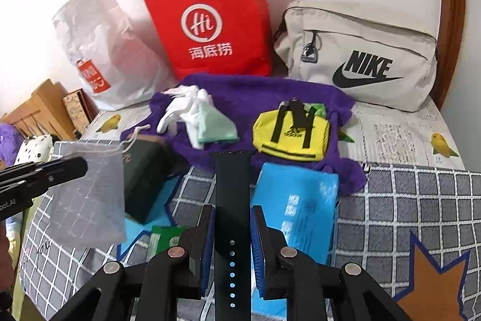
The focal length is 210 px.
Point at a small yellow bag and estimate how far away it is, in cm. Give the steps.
Position in the image: (293, 133)
Edge pixels: (252, 125), (329, 134)
Size in pixels = √((329 - 252)² + (134 - 125)²) = 78 px
Actual size ≈ 11.1 cm
Distance = focal length × actual size / size in pixels = 210 × 11.1 / 78 = 29.9 cm
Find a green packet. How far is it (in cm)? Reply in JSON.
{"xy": [162, 237], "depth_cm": 26.1}
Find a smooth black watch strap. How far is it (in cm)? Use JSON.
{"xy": [232, 199], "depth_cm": 12.5}
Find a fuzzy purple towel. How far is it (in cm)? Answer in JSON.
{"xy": [262, 95], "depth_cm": 40.1}
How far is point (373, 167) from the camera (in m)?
0.249
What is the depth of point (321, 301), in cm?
5.2
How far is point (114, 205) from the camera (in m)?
0.181
